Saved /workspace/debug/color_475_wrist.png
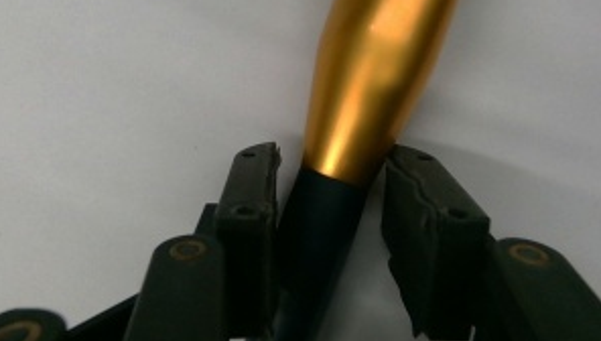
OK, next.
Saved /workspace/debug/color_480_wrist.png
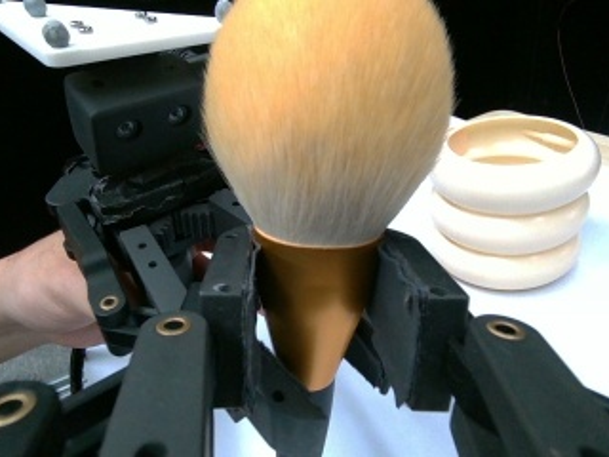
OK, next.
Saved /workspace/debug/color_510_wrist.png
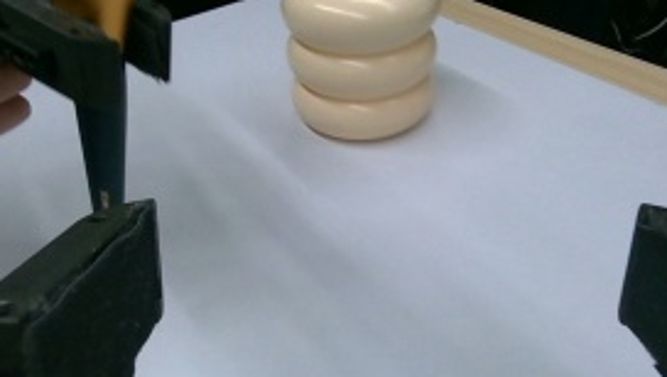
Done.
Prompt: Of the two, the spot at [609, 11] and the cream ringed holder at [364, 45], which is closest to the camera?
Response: cream ringed holder at [364, 45]

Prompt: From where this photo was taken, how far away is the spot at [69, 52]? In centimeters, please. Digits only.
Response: 15.0

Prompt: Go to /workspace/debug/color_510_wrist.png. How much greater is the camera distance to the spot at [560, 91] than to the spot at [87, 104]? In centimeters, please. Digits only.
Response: 24.6

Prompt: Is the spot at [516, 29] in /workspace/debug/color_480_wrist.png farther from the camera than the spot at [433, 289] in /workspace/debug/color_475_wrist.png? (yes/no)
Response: Yes

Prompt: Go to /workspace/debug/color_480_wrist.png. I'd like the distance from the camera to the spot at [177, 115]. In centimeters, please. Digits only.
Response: 14.9

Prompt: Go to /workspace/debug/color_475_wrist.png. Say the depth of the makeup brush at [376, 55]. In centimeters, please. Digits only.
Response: 7.9

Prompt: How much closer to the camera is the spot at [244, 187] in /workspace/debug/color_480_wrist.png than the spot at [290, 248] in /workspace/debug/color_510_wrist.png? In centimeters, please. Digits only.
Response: 22.1

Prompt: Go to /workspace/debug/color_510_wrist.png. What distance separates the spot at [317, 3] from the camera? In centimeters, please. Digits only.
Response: 31.1

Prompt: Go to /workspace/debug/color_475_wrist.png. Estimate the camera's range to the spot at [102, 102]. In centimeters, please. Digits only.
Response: 11.5

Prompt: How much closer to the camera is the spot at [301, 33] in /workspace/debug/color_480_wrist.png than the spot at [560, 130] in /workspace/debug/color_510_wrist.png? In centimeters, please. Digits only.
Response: 30.3

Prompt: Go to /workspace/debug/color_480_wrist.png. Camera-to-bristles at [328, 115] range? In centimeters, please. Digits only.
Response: 6.5

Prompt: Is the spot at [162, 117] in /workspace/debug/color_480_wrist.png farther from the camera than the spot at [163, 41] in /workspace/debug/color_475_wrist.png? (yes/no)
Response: Yes

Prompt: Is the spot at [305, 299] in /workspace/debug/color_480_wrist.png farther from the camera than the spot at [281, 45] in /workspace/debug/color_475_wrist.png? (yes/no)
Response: No

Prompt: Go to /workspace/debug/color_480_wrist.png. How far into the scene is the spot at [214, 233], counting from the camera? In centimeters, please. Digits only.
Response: 16.1

